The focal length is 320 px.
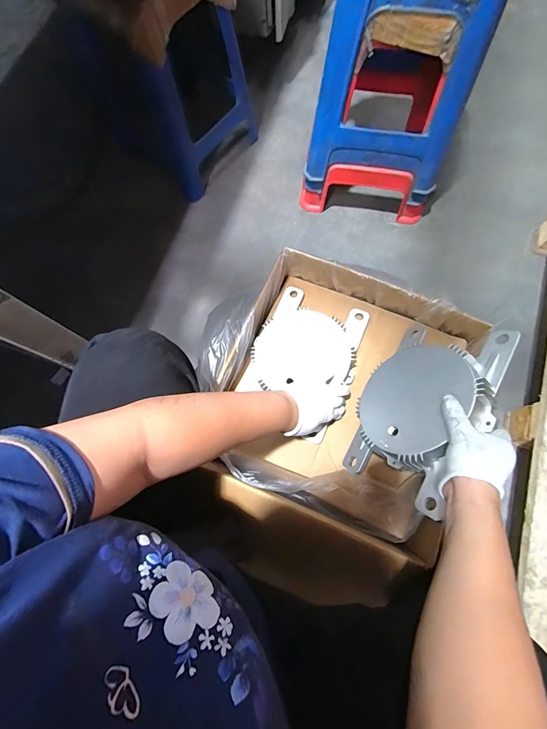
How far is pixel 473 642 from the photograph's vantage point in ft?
0.82

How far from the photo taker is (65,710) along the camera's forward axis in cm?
17.4

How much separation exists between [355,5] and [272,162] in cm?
45.0

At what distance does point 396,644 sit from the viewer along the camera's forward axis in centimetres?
35.5

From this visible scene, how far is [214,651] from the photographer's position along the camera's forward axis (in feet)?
0.75

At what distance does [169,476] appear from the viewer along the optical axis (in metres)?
0.33

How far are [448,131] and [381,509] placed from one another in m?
0.77

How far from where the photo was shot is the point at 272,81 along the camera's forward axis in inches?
40.40

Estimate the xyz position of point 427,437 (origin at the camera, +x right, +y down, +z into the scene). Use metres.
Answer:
(0.199, 0.094, 0.413)

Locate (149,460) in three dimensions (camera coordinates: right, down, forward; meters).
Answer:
(-0.116, 0.090, 0.298)

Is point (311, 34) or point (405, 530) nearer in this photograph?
point (405, 530)

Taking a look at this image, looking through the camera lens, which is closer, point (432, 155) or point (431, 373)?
point (431, 373)

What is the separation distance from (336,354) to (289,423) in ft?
0.56

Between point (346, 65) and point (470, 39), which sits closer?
point (470, 39)

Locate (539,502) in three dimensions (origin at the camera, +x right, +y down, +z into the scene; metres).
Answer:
(0.473, 0.247, 0.569)

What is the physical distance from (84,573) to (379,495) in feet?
1.47

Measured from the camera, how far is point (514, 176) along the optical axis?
886 mm

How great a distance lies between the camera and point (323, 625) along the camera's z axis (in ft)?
1.36

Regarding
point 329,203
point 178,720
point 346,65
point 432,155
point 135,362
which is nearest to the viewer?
point 178,720

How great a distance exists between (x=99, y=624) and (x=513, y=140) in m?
1.32

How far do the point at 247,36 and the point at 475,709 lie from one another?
1.38 meters

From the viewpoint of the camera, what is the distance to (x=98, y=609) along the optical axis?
0.684 ft

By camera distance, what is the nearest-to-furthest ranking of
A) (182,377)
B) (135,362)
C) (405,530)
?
1. (135,362)
2. (182,377)
3. (405,530)
